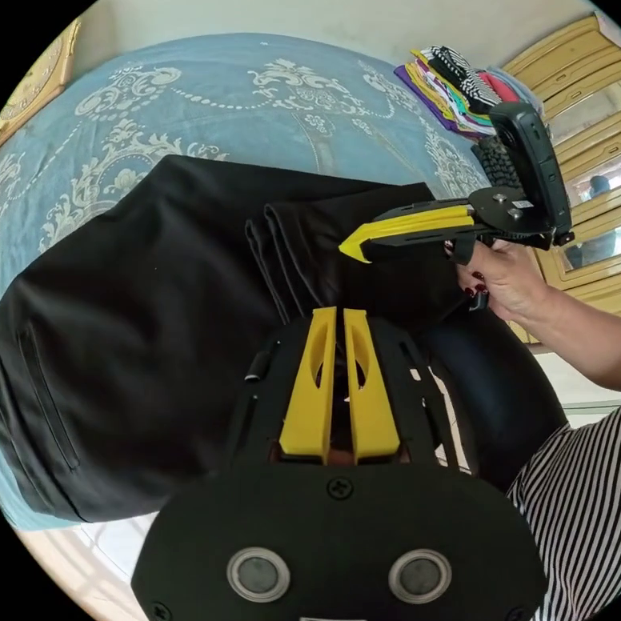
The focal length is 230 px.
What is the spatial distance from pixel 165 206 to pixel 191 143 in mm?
126

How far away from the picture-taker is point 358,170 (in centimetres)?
32.2

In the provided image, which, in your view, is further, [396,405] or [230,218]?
[230,218]

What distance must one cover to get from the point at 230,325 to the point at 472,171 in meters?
0.786

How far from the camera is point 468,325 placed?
0.311 meters

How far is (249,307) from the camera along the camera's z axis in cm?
20.9

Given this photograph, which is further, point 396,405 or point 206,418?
point 206,418

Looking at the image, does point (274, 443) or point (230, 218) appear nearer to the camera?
point (274, 443)

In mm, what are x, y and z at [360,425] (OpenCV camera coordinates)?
(15, 37, 66)

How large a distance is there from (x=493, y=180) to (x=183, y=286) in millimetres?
915

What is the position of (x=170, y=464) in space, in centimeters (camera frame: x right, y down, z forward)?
(-12.9, 13.2, 15.2)

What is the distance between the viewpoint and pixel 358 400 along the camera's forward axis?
2.89 inches

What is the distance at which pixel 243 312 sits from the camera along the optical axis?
0.207m

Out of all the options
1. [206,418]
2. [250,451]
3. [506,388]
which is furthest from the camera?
[506,388]

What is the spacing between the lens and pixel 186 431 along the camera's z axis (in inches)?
6.50

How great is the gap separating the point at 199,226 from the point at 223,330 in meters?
0.108

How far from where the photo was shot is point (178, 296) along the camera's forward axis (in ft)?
0.627

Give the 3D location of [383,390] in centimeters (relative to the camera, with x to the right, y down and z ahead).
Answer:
(2.6, 2.9, 7.6)

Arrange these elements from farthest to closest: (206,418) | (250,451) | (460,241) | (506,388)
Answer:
1. (506,388)
2. (206,418)
3. (460,241)
4. (250,451)

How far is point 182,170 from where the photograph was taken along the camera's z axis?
0.199 m

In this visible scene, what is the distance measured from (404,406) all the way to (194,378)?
6.93 inches

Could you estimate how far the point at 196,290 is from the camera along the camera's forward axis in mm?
197

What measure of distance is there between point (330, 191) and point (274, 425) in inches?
10.69
